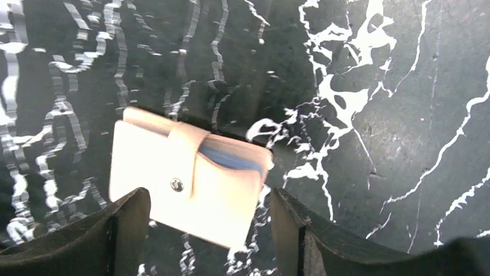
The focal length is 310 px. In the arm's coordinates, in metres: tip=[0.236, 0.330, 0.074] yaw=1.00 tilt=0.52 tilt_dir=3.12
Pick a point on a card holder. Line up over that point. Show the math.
Card holder: at (188, 187)
Going straight down, the gripper lands at: (234, 152)
Offset right in the picture ~ -0.028 m
Offset up in the picture ~ -0.024 m
Picture right, in the arm's axes = (cos(yaw), sin(yaw)) = (cos(1.00), sin(1.00)) = (0.540, 0.841)
Picture up, in the arm's axes = (-sin(yaw), cos(yaw)) = (-0.841, 0.540)
Move = offset right * picture right + offset up * picture up = -0.028 * (0.540, 0.841) + (-0.024) * (-0.841, 0.540) = (0.005, -0.037) m
Goal = tip + move = (0.236, 0.330) + (0.005, -0.037) = (0.241, 0.293) m
Length of the move = sqrt(0.005**2 + (-0.037)**2) = 0.037 m
Already lined up (within 0.02 m)? 0.037 >= 0.02, so no
